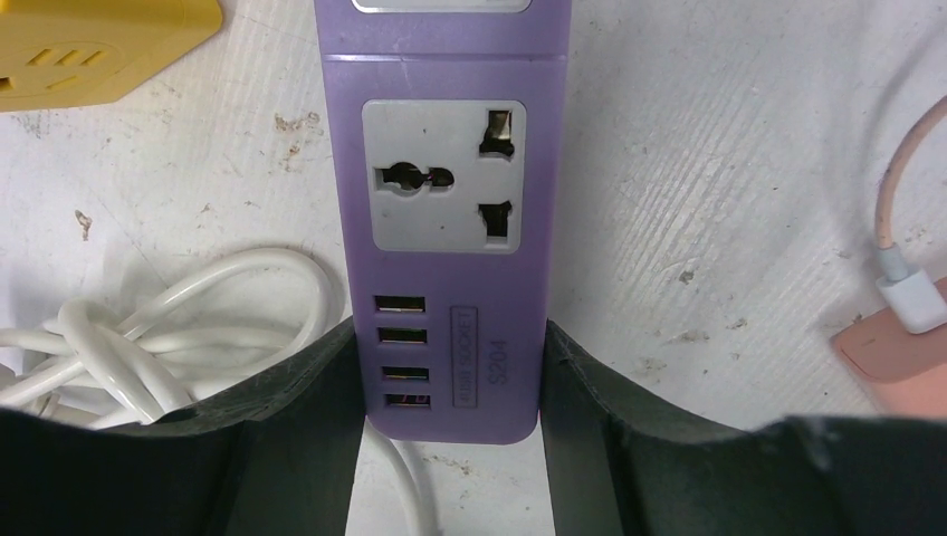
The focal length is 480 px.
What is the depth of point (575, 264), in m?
0.149
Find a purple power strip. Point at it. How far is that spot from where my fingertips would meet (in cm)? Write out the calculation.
Where the fingertips would meet: at (454, 329), depth ≈ 14.9 cm
Purple power strip: at (399, 56), depth ≈ 9.6 cm
Forward = object depth − fingertip depth = 9.6 − 14.9 = -5.3 cm
Right of the fingertips ≈ -0.9 cm
Down from the fingertips ≈ -6.0 cm
Straight-line distance = √(forward² + right² + down²) = √((-5.3)² + (-0.9)² + (-6.0)²) = 8.1 cm
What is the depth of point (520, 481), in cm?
18.5
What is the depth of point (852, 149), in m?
0.124
